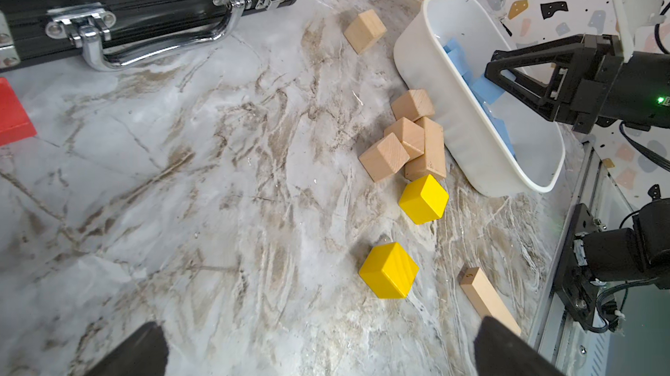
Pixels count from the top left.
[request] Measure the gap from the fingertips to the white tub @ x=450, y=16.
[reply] The fingertips are 43.9 cm from the white tub @ x=450, y=16.
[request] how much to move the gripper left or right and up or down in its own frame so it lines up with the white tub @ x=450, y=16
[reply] To center the white tub @ x=450, y=16 on the tool axis, the gripper moves 17.7 cm to the right and 5.9 cm up.
